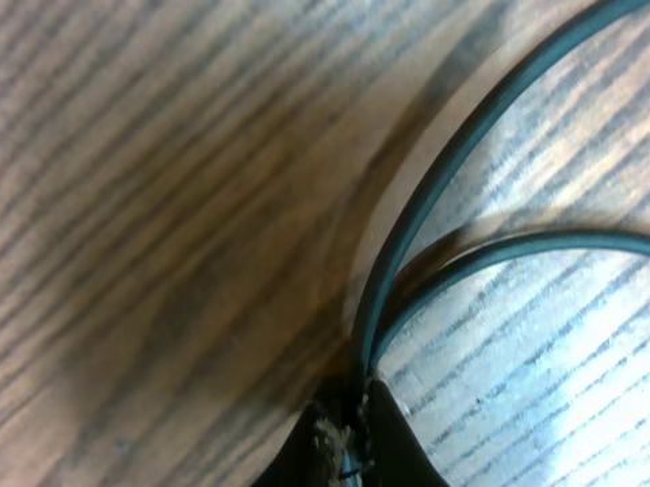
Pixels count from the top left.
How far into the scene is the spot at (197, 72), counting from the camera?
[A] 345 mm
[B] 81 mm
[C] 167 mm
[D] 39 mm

B

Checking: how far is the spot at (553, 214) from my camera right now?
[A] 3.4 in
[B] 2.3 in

A

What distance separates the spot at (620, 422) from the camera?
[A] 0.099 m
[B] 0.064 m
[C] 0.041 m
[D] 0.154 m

A

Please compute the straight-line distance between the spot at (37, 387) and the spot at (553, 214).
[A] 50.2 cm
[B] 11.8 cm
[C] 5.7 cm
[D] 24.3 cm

B

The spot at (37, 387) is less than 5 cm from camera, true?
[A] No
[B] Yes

A

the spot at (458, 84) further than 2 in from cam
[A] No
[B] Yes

B

